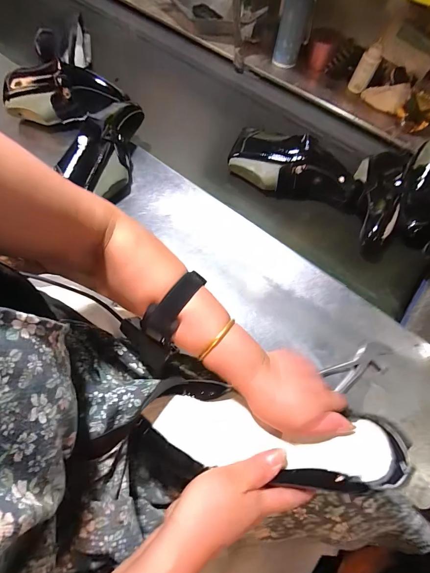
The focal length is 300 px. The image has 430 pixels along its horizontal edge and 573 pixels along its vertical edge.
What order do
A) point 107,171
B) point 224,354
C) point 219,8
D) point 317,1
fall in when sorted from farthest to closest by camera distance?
point 219,8 > point 317,1 > point 107,171 > point 224,354

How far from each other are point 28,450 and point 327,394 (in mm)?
265

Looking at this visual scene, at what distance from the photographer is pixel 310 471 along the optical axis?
29.2 centimetres

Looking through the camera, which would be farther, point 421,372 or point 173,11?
point 173,11

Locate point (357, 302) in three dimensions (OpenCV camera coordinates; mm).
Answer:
(249, 29, 523)

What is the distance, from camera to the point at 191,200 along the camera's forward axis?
1.965 ft

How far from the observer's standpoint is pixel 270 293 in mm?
545

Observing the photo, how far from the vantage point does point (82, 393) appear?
30.0cm

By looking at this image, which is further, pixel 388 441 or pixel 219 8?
pixel 219 8

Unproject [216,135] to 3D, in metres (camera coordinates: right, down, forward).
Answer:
(0.007, -0.596, 1.182)

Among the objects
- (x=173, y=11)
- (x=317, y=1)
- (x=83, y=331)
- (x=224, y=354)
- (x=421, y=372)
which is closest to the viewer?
(x=224, y=354)

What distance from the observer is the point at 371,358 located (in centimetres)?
47.6

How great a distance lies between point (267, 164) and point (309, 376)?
49.4 centimetres

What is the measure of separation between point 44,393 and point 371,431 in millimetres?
307

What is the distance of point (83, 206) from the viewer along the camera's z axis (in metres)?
0.258

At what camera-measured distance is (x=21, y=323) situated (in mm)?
200

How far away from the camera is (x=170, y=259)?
0.316m

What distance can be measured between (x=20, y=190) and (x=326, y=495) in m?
0.430

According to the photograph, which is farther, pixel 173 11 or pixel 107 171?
pixel 173 11

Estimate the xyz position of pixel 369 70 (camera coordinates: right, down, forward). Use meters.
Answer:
(0.424, -0.593, 0.821)

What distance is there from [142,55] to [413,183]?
942mm

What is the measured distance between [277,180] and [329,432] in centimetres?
52.5

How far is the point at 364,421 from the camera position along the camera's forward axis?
31.4 cm
